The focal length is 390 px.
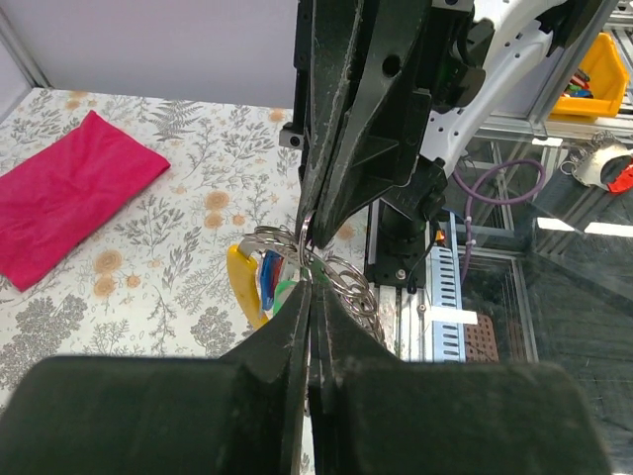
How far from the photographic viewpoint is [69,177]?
2.029ft

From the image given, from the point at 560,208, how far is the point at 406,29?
581mm

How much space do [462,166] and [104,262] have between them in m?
0.592

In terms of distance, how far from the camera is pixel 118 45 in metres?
0.733

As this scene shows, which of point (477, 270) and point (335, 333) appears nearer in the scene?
point (335, 333)

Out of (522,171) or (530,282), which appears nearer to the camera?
(530,282)

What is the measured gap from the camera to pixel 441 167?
1.467 ft

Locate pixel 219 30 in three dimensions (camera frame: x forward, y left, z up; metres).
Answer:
(0.684, 0.179, 0.381)

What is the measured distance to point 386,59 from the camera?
15.8cm

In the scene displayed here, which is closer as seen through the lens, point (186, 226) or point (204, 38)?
point (186, 226)

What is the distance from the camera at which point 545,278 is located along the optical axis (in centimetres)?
54.2

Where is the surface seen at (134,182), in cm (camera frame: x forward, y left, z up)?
(61.5, 29.7, 9.7)

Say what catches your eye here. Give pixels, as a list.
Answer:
- keyring (348, 287)
- green tag (288, 293)

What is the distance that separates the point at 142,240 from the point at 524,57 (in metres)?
0.553

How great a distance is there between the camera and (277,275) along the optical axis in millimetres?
170

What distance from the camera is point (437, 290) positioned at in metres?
0.528

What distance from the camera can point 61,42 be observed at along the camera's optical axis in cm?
74.3

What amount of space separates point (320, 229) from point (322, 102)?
5.4 centimetres
